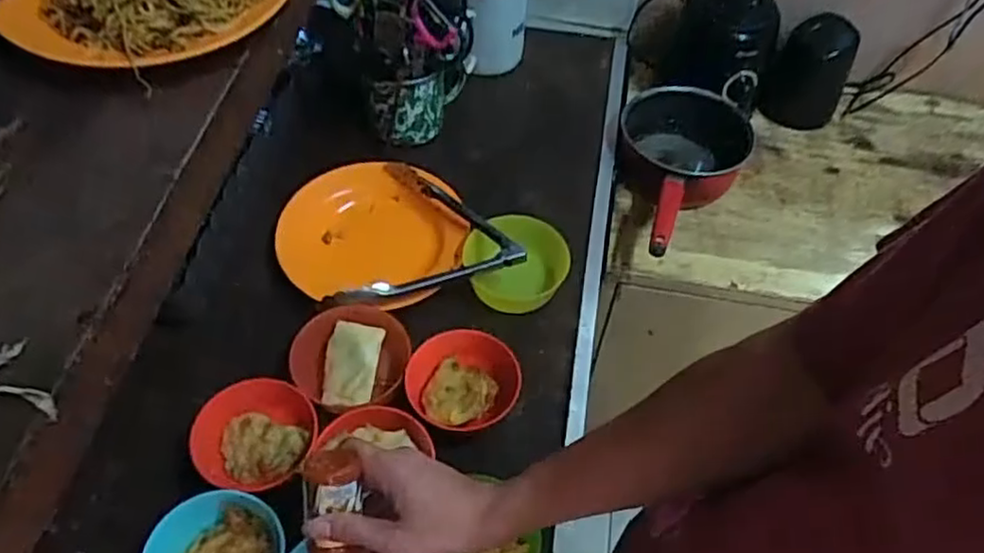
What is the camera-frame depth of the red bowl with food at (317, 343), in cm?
71.7
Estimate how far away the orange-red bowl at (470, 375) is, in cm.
69.8
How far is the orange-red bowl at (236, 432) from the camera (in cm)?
65.8
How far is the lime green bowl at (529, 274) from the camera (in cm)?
77.9
